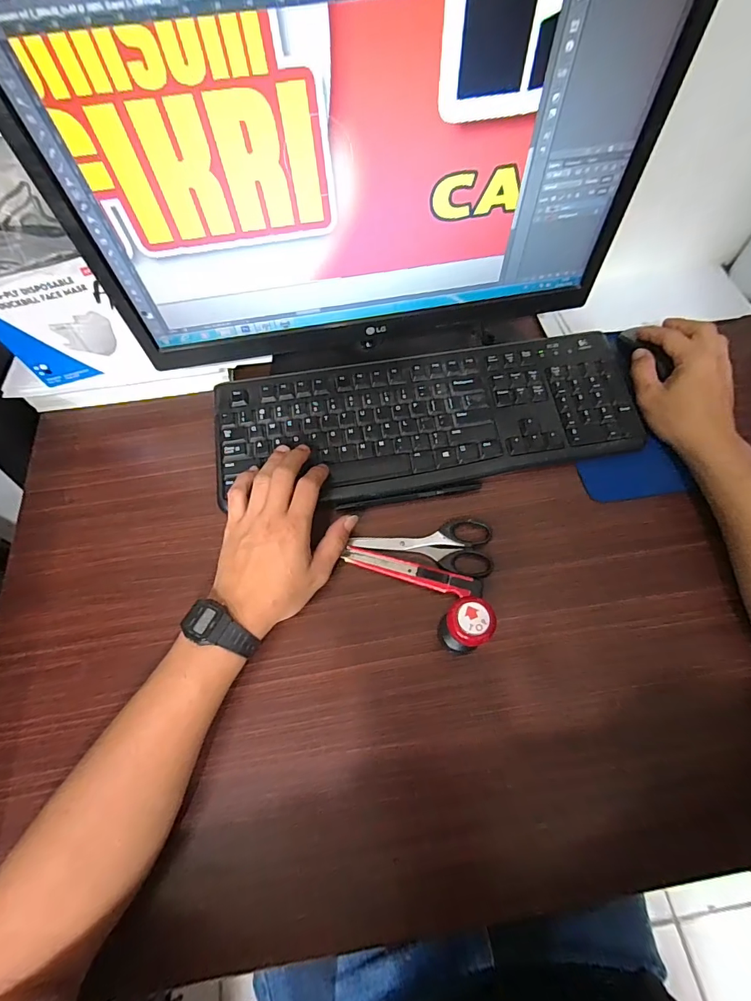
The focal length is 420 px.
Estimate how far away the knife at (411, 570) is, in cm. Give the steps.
Opposite edges: (343, 553), (481, 592)
Actual size across the view ≈ 13.3 cm
Size in pixels = √((481 - 343)² + (592 - 553)²) = 143 px
Distance from the camera = focal length · actual size / size in pixels = 420 · 13.3 / 143 = 39.1 cm
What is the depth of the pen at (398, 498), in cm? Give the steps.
Opposite edges: (335, 509), (482, 484)
Actual size across the view ≈ 15.0 cm
Size in pixels = √((482 - 335)² + (509 - 484)²) = 149 px
Distance from the camera = focal length · actual size / size in pixels = 420 · 15.0 / 149 = 42.3 cm
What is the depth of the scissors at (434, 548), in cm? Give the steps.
Opposite edges: (351, 539), (491, 572)
Actual size across the view ≈ 13.8 cm
Size in pixels = √((491 - 351)² + (572 - 539)²) = 144 px
Distance from the camera = focal length · actual size / size in pixels = 420 · 13.8 / 144 = 40.2 cm
